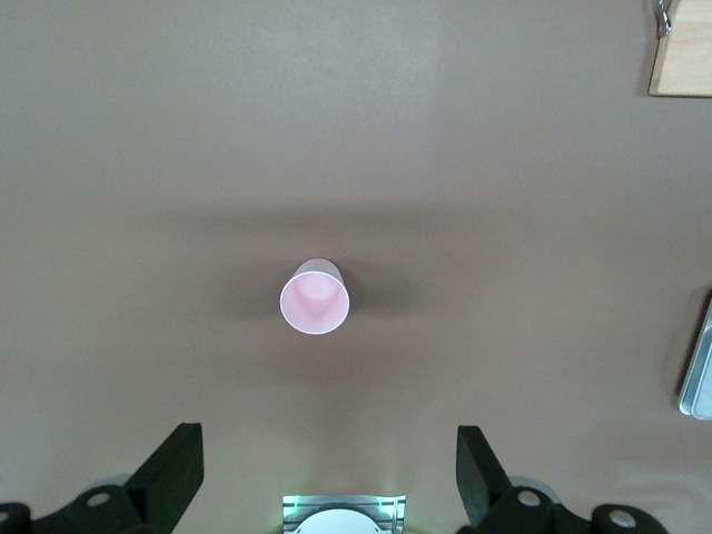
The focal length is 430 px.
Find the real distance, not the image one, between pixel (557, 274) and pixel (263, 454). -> 49.3 cm.
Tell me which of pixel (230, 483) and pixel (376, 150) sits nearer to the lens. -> Pixel (376, 150).
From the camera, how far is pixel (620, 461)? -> 67.9 cm.
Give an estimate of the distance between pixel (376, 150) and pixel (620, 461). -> 61.8 cm.
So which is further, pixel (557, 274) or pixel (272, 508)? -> Pixel (272, 508).
